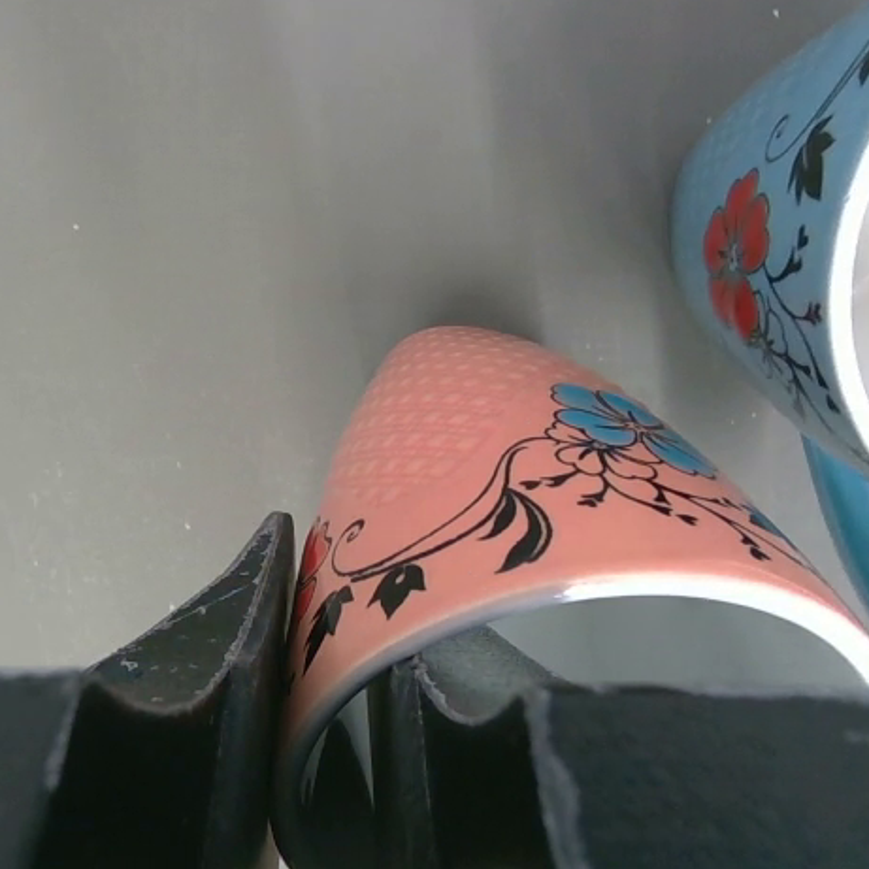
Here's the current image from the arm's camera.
Q1. distance left right from fingers to the mug @ (813, 206)?
A1. The sideways correction needed to align the end effector with the mug @ (813, 206) is 5.9 cm right.

Q2. Can you tell how far the mug @ (813, 206) is from the camera?
A2. Seen from the camera, the mug @ (813, 206) lies at a depth of 8.8 cm.

